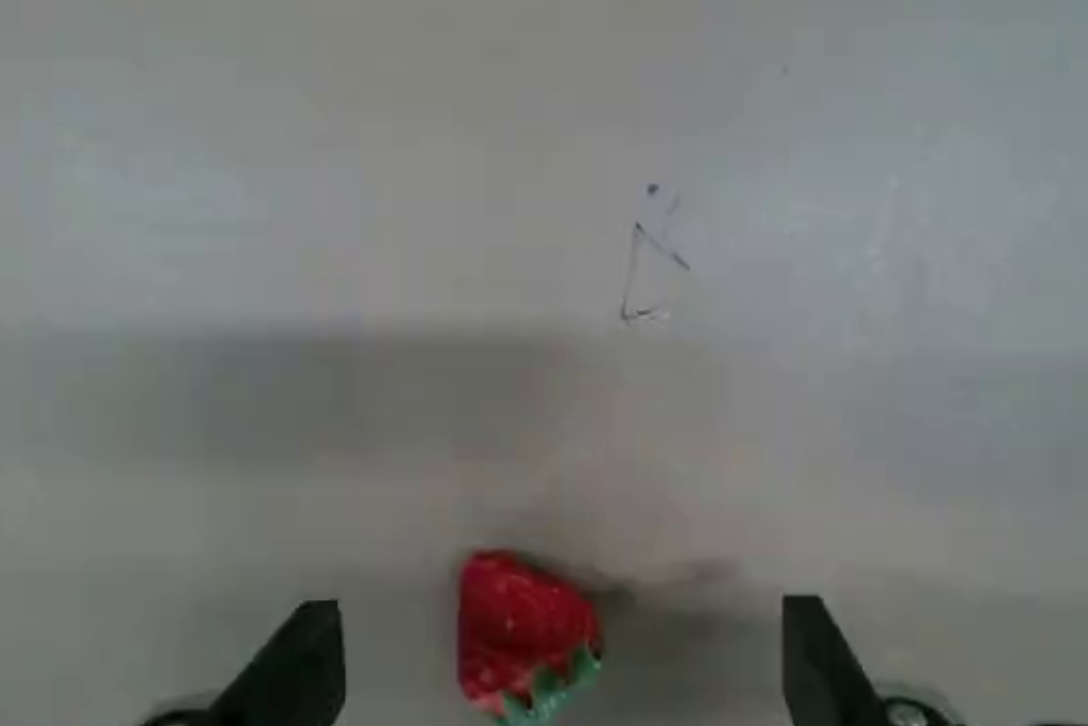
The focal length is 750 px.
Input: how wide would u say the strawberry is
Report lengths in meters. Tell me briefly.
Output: For the strawberry, the width is 0.031 metres.
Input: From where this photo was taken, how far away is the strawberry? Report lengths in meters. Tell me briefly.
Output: The distance between the lens and the strawberry is 0.156 metres.
